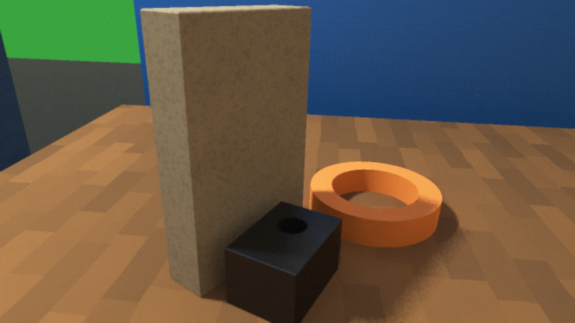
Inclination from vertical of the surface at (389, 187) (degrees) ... 0 degrees
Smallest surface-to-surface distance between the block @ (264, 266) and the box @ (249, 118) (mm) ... 5 mm
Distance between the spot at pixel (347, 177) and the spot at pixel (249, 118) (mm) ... 167 mm
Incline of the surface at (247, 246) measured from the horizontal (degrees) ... 0 degrees
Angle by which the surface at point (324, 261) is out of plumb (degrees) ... 0 degrees
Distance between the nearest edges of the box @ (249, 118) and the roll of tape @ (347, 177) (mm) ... 15 mm
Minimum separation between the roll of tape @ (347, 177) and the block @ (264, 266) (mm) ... 36 mm
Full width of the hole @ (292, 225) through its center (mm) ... 20 mm
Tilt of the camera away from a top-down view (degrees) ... 67 degrees
